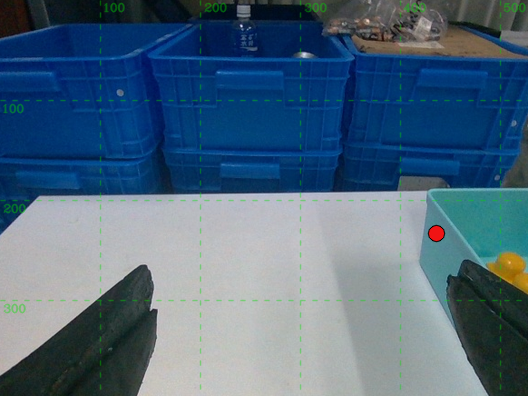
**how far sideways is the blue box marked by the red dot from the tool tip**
17.2 centimeters right

